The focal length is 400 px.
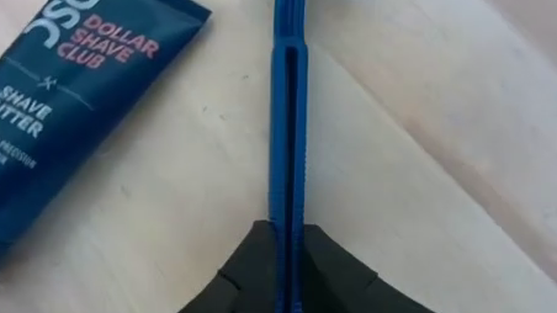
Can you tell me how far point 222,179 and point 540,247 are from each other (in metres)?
0.091

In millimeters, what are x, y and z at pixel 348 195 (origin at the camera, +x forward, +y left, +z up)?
(114, -19, -11)

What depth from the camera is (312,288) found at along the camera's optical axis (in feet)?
0.270

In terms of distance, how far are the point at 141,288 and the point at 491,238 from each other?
0.323 ft

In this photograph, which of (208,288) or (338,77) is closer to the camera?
(208,288)

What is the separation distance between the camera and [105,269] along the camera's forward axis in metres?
0.107

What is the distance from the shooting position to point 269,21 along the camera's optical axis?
0.123 metres

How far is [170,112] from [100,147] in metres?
0.023

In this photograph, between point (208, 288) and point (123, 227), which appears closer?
point (208, 288)

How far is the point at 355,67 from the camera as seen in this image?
12.2cm

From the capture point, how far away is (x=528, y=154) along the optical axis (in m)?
0.119

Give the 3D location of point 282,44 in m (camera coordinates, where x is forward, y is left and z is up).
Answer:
(0.110, -0.001, 0.030)

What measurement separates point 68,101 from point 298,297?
0.076 m

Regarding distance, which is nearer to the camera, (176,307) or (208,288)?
(208,288)

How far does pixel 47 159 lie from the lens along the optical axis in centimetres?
9.3

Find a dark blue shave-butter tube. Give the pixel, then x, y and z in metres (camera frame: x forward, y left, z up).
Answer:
[24, 118], at (0.093, 0.062, 0.009)

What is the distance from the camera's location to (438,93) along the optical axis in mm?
121

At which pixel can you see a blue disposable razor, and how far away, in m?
(285,131), 0.108 m

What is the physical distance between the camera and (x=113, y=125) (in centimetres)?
10.5
